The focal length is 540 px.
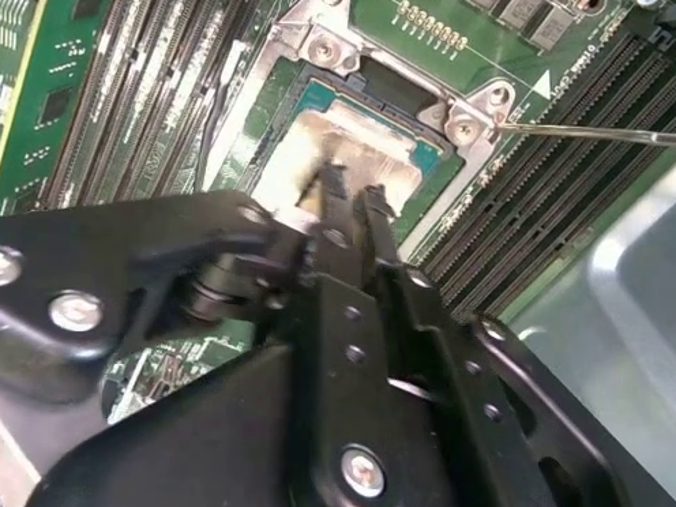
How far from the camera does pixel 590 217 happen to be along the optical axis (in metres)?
0.18

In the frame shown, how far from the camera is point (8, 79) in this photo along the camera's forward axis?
148 millimetres

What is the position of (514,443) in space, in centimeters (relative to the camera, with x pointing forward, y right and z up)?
(8.2, 2.6, -2.8)

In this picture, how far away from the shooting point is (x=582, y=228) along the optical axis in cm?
18.5

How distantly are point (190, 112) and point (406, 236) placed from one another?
0.08 m

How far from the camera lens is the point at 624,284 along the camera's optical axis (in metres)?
0.18

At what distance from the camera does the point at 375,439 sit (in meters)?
0.07

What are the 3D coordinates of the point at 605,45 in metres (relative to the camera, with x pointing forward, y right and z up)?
(0.151, 0.074, 0.057)

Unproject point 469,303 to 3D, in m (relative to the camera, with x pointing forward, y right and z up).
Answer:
(0.201, 0.048, -0.018)

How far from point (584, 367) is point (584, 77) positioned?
89 mm

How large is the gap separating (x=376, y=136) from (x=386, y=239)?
3.3 centimetres

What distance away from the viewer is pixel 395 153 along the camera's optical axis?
15.9 centimetres

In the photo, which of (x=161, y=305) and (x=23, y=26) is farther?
(x=23, y=26)

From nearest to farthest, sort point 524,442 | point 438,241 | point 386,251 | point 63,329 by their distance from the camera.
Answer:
point 63,329 → point 524,442 → point 386,251 → point 438,241

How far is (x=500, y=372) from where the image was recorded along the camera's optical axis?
0.11 metres

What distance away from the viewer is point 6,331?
0.06m

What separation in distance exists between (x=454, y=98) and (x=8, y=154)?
11.8 centimetres

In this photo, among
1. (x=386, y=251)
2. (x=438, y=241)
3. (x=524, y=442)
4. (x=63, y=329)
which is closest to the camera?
(x=63, y=329)

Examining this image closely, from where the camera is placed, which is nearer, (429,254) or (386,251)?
(386,251)

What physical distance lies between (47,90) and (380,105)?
88 mm

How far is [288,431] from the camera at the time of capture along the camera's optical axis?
70mm

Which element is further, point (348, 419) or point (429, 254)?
point (429, 254)

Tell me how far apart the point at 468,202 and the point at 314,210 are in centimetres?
5.9
